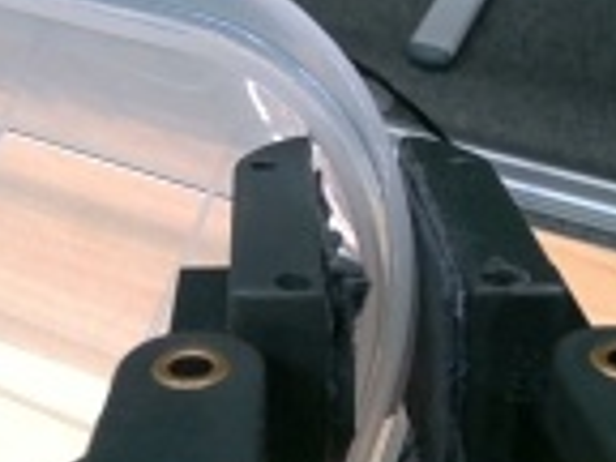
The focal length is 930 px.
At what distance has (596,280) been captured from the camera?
29.0 centimetres

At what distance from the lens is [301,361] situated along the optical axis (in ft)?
0.258

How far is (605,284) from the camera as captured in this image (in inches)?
11.40

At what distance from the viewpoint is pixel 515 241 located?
0.087 metres

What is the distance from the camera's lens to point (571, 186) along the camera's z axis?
1199 millimetres

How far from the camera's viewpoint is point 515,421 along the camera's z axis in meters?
0.082

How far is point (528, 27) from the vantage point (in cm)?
139.7

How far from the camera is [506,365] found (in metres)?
0.080

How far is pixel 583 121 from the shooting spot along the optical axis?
50.15 inches
